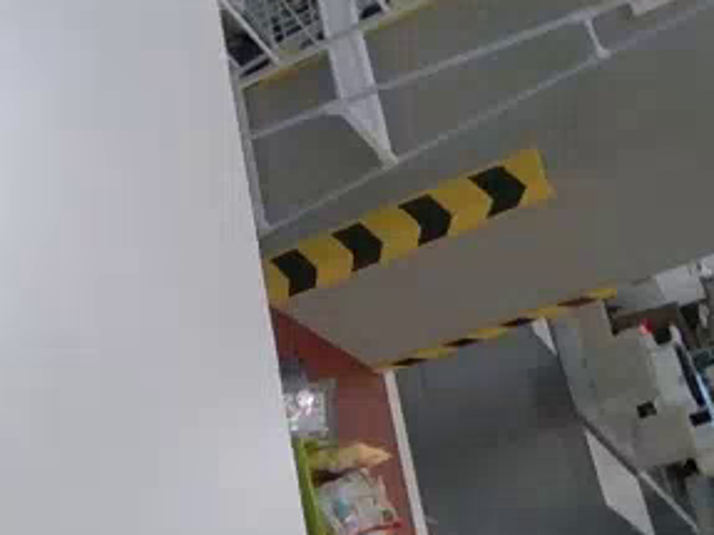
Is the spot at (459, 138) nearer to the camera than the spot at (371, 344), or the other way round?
The spot at (459, 138)

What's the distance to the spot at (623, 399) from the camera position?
Around 6.92 meters

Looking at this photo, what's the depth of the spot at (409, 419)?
Around 3.40 meters

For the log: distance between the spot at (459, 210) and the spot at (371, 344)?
Around 0.70 meters

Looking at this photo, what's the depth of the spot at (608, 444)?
Around 7.36 meters

